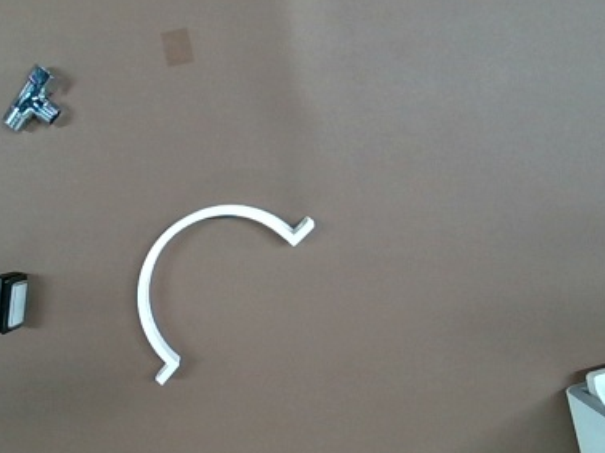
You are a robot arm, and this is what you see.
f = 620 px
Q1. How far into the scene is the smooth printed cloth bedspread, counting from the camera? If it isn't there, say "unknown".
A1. unknown

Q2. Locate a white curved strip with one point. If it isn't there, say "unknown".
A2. <146, 287>

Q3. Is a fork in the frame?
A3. No

